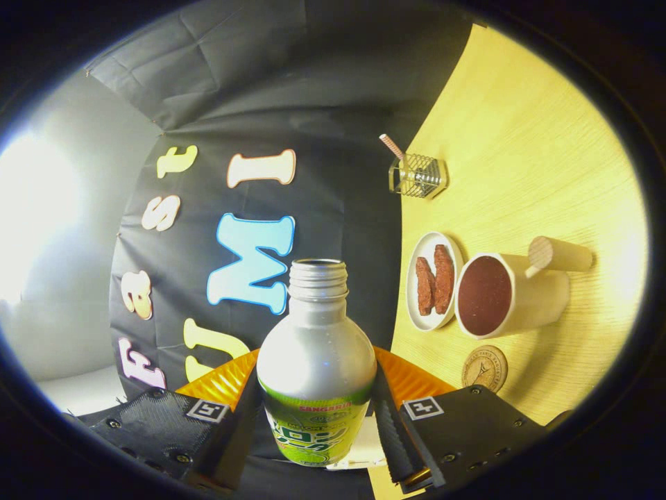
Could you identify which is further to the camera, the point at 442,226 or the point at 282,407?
the point at 442,226

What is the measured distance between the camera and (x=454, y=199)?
1.175 feet

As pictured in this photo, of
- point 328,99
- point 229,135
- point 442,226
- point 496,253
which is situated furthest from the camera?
point 229,135

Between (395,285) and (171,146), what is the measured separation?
4.293 ft

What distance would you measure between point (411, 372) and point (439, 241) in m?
0.326

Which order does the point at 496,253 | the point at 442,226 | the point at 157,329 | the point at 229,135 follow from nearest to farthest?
the point at 496,253 → the point at 442,226 → the point at 157,329 → the point at 229,135

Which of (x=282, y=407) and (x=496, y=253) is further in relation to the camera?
(x=496, y=253)

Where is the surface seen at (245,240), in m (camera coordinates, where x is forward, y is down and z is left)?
(0.693, -0.036, 0.278)

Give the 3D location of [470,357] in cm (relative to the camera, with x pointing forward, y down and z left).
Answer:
(20.6, 14.4, -16.9)

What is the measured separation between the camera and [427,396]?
75 millimetres

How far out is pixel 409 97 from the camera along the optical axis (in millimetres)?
617

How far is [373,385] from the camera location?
0.099 metres

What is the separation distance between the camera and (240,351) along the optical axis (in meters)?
0.599

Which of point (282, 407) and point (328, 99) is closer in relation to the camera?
point (282, 407)

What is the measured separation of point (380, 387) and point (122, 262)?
116.1cm

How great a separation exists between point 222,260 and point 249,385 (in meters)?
0.675

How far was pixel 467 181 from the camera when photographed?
1.017 feet

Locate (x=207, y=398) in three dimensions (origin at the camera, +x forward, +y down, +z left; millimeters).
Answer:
(67, 75, 54)

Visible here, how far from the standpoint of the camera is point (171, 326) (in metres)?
0.628

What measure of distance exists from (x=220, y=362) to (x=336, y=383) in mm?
716

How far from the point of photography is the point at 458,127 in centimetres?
31.9

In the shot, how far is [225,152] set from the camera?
0.811m

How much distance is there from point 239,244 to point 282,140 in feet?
1.685
